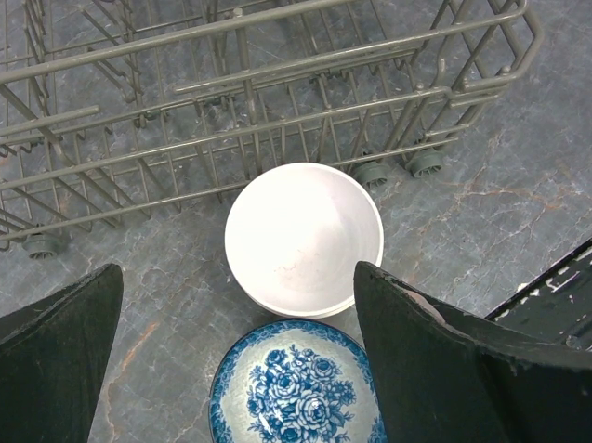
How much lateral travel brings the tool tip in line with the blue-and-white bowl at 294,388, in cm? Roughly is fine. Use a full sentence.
Measured sideways from the fingers, the position of the blue-and-white bowl at 294,388 is 4cm right.
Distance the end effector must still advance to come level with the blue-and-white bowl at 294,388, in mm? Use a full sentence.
Only counting the approach direction, the blue-and-white bowl at 294,388 is forward of the fingertip plane by 16mm.
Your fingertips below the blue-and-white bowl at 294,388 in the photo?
No.
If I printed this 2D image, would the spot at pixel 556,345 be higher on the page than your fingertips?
No.
